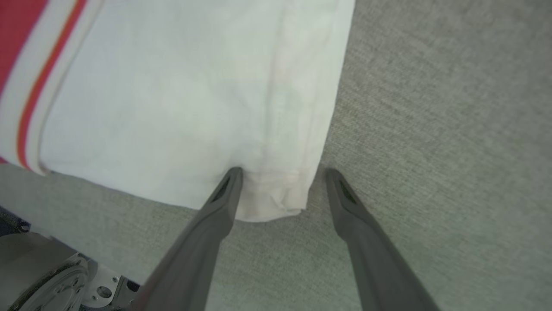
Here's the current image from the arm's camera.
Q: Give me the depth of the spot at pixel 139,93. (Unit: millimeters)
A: ~113 mm
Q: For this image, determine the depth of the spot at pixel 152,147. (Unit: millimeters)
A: ~118 mm
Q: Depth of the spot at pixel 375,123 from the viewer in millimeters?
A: ~110 mm
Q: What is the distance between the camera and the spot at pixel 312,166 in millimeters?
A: ~116 mm
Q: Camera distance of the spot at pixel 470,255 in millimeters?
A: ~116 mm
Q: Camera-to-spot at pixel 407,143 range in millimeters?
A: ~110 mm
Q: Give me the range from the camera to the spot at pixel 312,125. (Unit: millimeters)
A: ~110 mm
